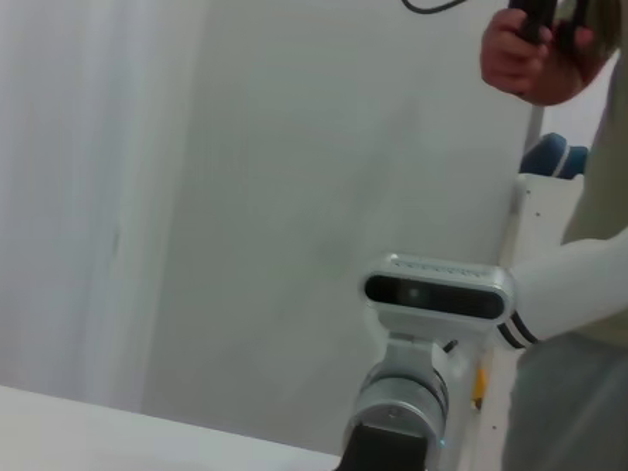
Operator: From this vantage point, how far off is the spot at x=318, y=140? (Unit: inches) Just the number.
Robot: 65.1
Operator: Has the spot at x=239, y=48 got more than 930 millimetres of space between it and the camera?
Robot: yes
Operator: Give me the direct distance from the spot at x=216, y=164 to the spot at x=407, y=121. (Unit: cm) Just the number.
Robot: 37.3
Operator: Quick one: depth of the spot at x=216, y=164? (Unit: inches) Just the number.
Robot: 64.8
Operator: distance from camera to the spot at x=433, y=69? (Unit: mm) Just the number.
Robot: 1663
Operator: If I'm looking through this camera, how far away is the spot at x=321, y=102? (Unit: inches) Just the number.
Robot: 65.0
